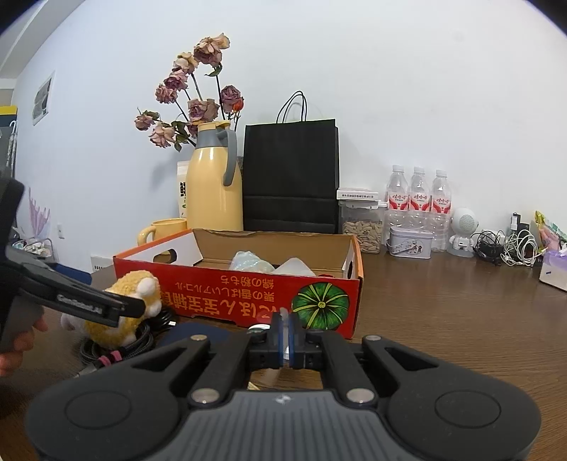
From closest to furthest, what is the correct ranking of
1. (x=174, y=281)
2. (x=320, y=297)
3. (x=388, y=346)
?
(x=388, y=346) → (x=320, y=297) → (x=174, y=281)

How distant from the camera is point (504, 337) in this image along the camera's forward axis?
0.767 ft

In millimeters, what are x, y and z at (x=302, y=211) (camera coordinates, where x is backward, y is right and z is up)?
(-653, 47, 112)

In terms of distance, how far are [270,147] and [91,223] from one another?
1040 mm

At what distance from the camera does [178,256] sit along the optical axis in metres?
0.46

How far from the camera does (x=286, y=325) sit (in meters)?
0.11

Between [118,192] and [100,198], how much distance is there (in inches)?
6.07

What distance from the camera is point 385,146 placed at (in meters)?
0.65

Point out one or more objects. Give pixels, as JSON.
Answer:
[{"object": "thin clear strip", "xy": [283, 316]}]

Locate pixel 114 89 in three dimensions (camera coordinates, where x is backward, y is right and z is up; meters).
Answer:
(-0.849, -0.788, 0.772)

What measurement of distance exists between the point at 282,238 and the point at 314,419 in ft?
1.46

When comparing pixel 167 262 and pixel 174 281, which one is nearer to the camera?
pixel 174 281

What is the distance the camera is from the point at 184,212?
26.59 inches

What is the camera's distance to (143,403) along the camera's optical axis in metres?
0.05

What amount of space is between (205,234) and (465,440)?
20.85 inches

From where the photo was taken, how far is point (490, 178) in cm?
57.4

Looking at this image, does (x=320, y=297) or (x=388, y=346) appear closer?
(x=388, y=346)

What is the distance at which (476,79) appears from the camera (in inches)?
19.48
